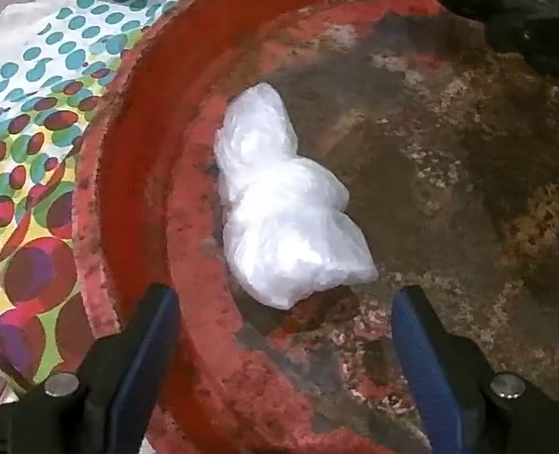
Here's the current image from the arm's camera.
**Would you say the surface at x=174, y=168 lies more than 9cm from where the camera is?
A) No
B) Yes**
B

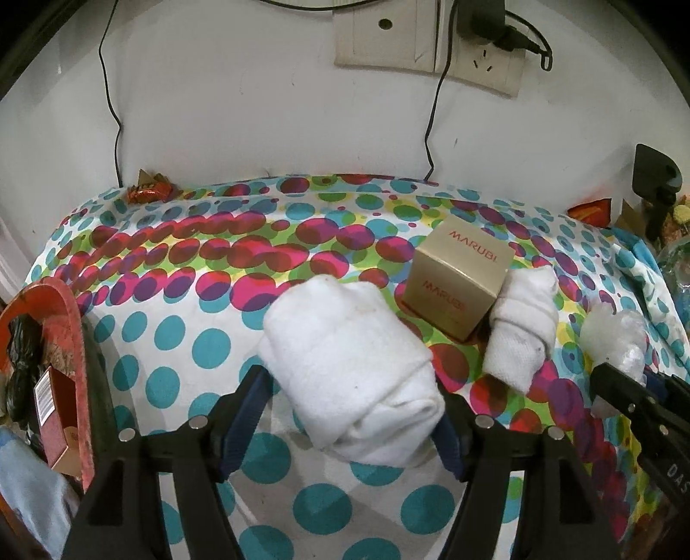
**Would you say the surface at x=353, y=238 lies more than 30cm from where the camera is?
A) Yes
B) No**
B

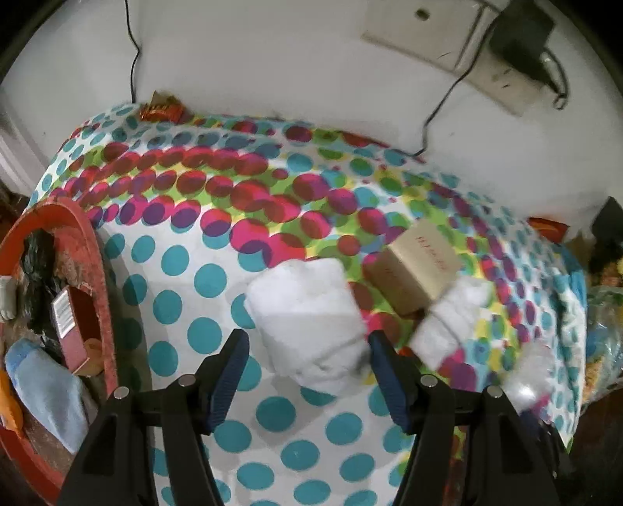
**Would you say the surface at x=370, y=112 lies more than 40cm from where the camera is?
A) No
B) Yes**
A

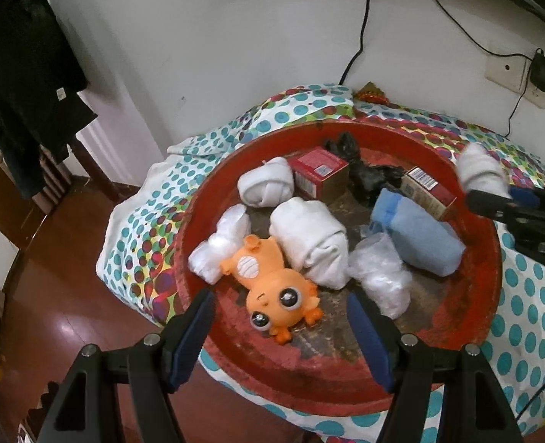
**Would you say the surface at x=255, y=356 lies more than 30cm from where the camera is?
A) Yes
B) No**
B

